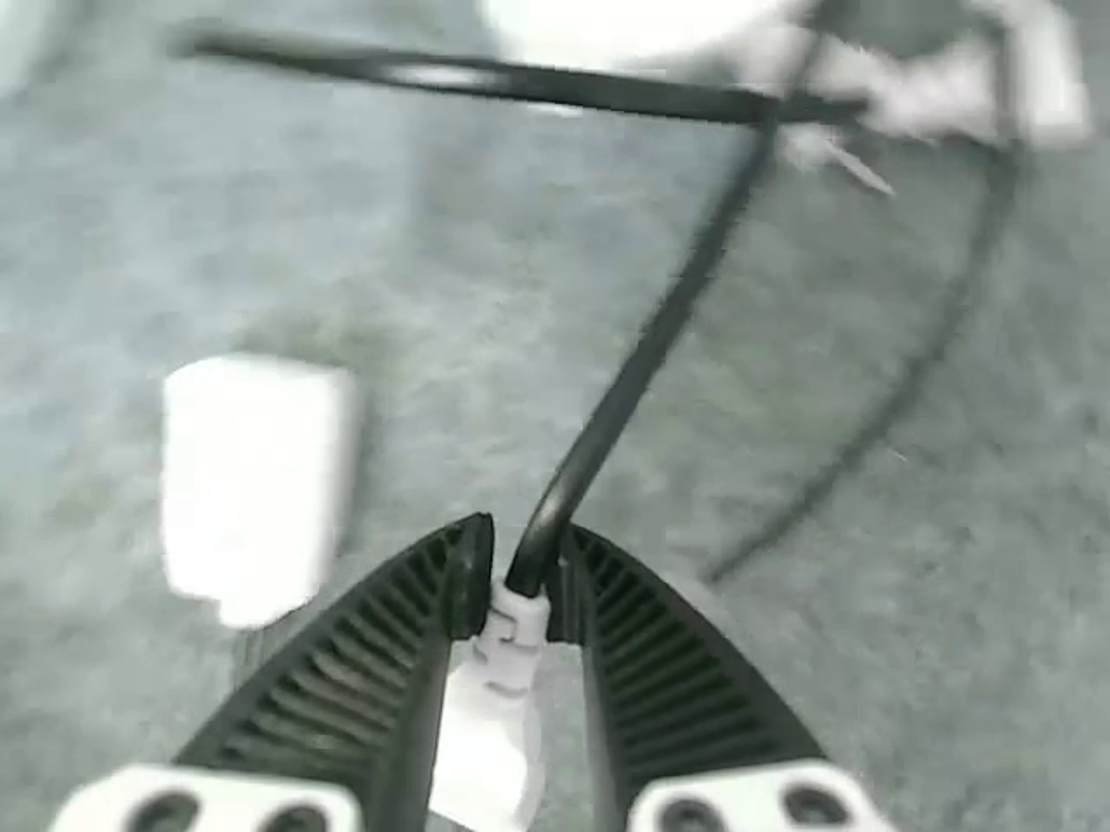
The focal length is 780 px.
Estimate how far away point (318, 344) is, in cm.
16.9
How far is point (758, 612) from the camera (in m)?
0.18
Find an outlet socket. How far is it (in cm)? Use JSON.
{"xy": [257, 484], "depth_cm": 15.3}
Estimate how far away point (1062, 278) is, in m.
0.17
